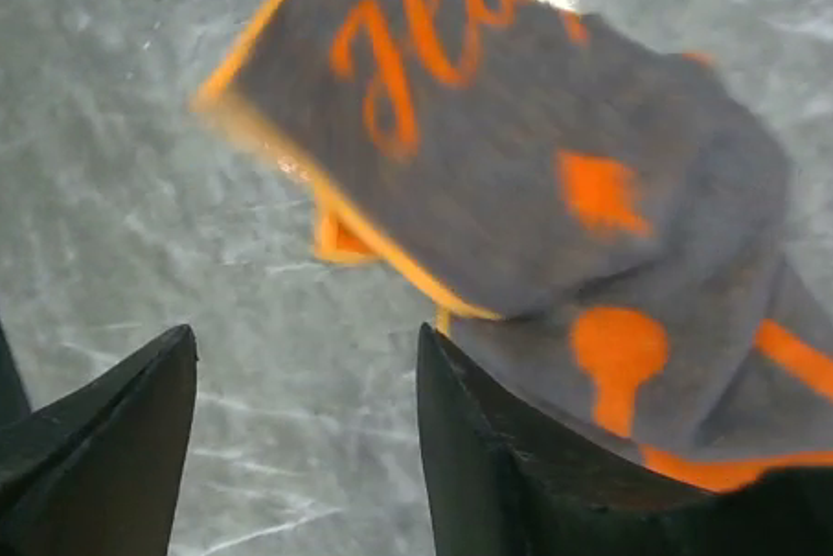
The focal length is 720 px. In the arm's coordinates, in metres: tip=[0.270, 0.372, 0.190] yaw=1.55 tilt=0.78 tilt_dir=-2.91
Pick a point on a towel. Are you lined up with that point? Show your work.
Towel: pixel (569, 185)
Spot straight below the gripper: (407, 255)
Offset right in the image ≈ 0.062 m
Offset up in the image ≈ 0.029 m
Image right, in the arm's axes = (cos(yaw), sin(yaw)) = (cos(1.55), sin(1.55)) = (0.021, 1.000)
Image up, in the arm's axes = (-sin(yaw), cos(yaw)) = (-1.000, 0.021)
Move = offset right × image right + offset up × image up = 0.062 × (0.021, 1.000) + 0.029 × (-1.000, 0.021) = (-0.028, 0.063) m
New position = tip + move = (0.270, 0.372) + (-0.028, 0.063) = (0.242, 0.435) m
Distance to move = √((-0.028)² + 0.063²) = 0.069 m
Lined up (within 0.02 m)? 0.069 ≥ 0.02, so no
